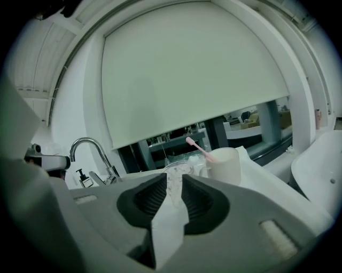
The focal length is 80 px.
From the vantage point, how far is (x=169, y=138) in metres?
1.182

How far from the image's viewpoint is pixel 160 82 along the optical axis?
1.476ft

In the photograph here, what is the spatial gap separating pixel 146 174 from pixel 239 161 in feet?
1.083

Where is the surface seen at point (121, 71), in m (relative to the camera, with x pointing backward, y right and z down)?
(-0.492, -0.407, -0.520)

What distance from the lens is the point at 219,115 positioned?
0.411 metres

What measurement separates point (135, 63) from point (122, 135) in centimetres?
56.0

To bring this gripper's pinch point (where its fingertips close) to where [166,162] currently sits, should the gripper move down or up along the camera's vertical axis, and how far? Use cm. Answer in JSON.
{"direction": "down", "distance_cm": 18.3}

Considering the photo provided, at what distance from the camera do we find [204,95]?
413 mm

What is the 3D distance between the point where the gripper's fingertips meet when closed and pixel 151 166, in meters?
1.035

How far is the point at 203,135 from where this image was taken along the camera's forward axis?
3.310ft

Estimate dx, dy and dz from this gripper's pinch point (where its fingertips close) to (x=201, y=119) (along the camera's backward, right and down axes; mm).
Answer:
(-325, 170, -142)

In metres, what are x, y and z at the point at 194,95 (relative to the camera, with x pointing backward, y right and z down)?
(-0.423, 0.130, -0.224)

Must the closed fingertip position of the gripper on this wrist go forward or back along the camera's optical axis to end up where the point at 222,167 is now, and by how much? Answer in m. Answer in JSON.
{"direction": "forward", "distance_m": 0.058}

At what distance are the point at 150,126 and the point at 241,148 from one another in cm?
47.4

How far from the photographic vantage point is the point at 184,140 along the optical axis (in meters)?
1.063

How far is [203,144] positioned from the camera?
102.3 cm

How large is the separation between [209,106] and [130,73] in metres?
0.600

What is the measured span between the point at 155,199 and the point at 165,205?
164mm

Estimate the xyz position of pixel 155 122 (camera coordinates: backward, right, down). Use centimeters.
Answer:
(-48.2, -9.7, -7.7)

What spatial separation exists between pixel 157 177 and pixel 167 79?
523 mm

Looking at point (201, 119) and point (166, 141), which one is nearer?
point (201, 119)

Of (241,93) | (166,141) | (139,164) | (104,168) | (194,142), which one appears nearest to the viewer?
(194,142)

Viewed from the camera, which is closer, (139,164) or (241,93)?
(241,93)

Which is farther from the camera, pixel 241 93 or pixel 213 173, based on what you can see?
pixel 241 93

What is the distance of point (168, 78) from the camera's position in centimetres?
43.9

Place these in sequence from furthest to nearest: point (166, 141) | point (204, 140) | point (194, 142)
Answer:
point (166, 141) → point (204, 140) → point (194, 142)

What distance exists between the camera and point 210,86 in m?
0.401
